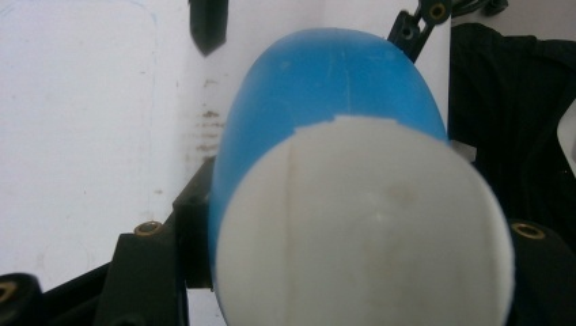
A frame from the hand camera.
Which one is less deep in the scene, the spot at pixel (67,309) or the spot at pixel (180,129)? The spot at pixel (67,309) sits closer.
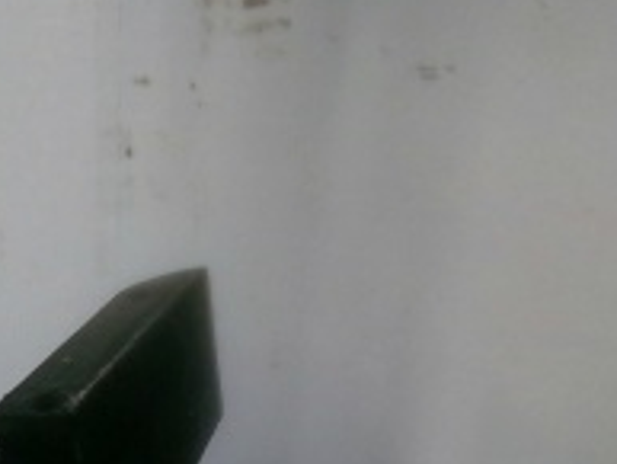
Which one is less deep in the scene, the spot at pixel (78,315) or the spot at pixel (554,81)? The spot at pixel (554,81) sits closer.
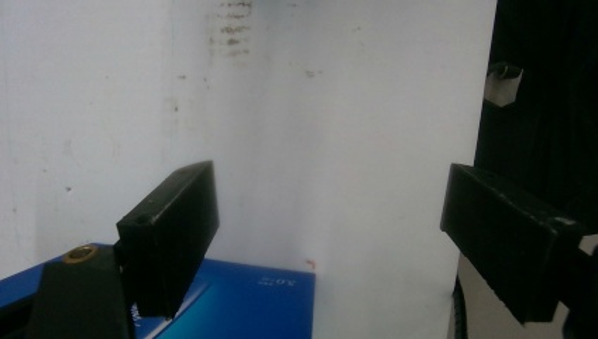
Which one is less deep in the scene, the spot at pixel (4,204) or the spot at pixel (532,298)? The spot at pixel (532,298) sits closer.
